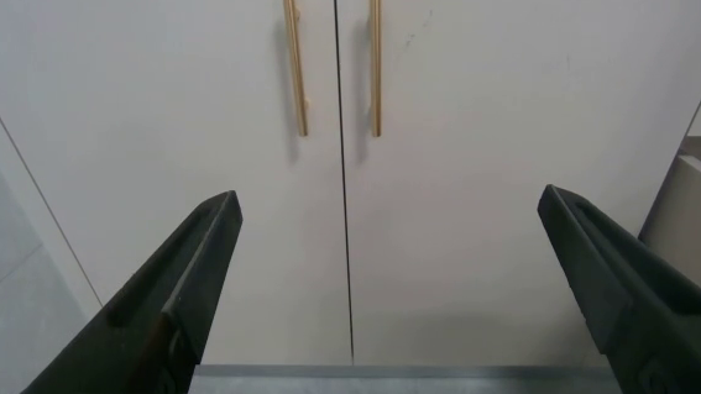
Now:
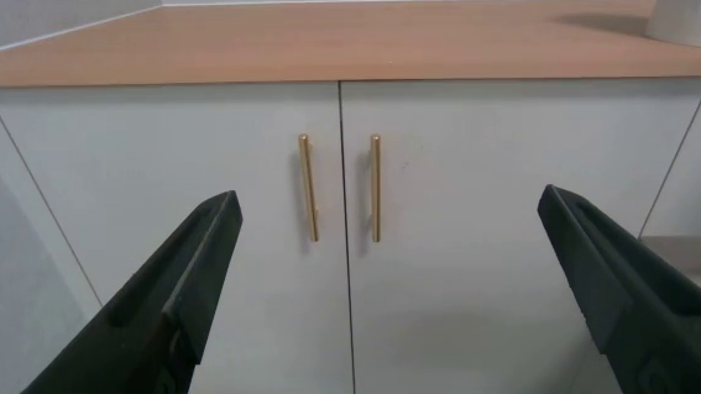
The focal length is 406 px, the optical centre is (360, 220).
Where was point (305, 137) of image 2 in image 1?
out of view
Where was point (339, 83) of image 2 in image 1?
out of view
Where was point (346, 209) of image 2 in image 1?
[341, 100]
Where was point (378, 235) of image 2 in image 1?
[379, 129]
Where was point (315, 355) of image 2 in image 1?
[309, 296]
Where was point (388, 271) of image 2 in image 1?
[390, 185]
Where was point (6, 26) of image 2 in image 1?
out of view
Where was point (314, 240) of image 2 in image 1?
[303, 134]
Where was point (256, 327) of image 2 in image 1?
[241, 260]
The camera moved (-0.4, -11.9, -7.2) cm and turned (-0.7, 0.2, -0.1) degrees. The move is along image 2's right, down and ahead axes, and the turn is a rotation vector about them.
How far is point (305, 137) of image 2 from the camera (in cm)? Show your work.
In image 1: out of view, so can't triangulate
Estimated depth ≈ 42.8 cm
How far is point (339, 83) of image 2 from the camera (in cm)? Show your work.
In image 1: out of view, so can't triangulate
Estimated depth ≈ 40.1 cm
